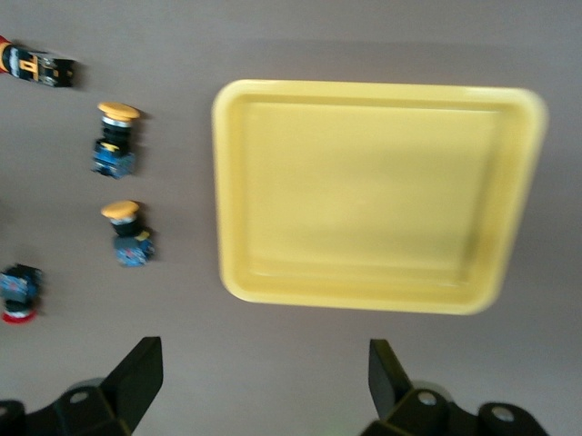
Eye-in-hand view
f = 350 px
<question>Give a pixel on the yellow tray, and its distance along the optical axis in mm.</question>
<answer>(x=377, y=195), 414 millimeters</answer>
